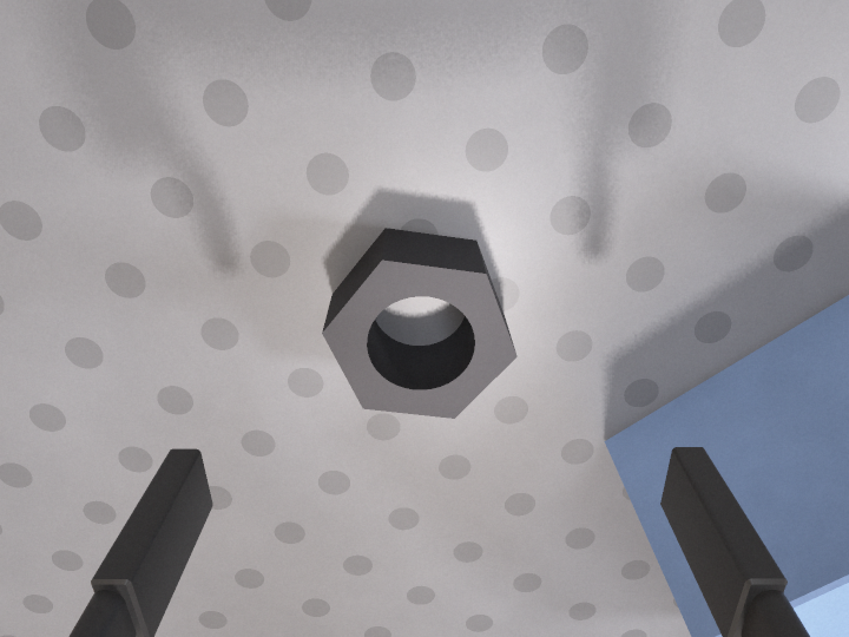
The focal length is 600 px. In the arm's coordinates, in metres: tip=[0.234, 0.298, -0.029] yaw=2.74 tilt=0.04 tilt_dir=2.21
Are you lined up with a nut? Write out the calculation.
Nut: pixel (419, 367)
Where the gripper would land: (426, 329)
Gap right in the picture ≈ -0.002 m
Gap up in the picture ≈ -0.004 m
Picture right, in the arm's axes = (cos(yaw), sin(yaw)) = (cos(2.74), sin(2.74)) = (-0.920, 0.391)
Picture up, in the arm's axes = (-sin(yaw), cos(yaw)) = (-0.391, -0.920)
Move = gap right · picture right + gap up · picture up = -0.002 · (-0.920, 0.391) + (-0.004) · (-0.391, -0.920) = (0.003, 0.003) m
New position = tip + move = (0.234, 0.298) + (0.003, 0.003) = (0.237, 0.301) m
Distance to move = √(0.003² + 0.003²) = 0.004 m
Lined up (within 0.02 m)? 0.004 < 0.02, so yes
